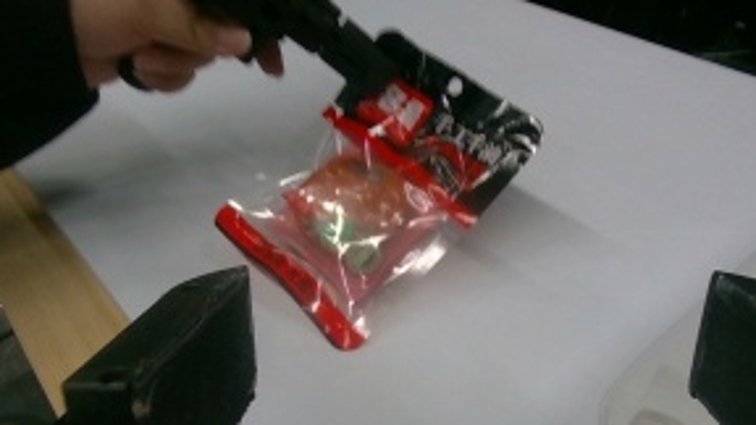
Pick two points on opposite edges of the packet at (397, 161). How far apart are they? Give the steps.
True span ~ 15.0 cm
Edge pixels: (284, 284), (471, 82)
Span in pixels = sqrt((471 - 284)**2 + (284 - 82)**2) = 275 px
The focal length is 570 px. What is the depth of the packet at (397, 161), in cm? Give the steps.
Depth = focal length * true span / span in pixels = 570 * 15.0 / 275 = 31.1 cm
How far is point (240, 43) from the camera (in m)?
0.284
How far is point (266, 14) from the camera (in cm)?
27.2
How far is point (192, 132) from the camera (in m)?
0.440
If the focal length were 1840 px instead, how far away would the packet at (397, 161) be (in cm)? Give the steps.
Depth = focal length * true span / span in pixels = 1840 * 15.0 / 275 = 100.4 cm
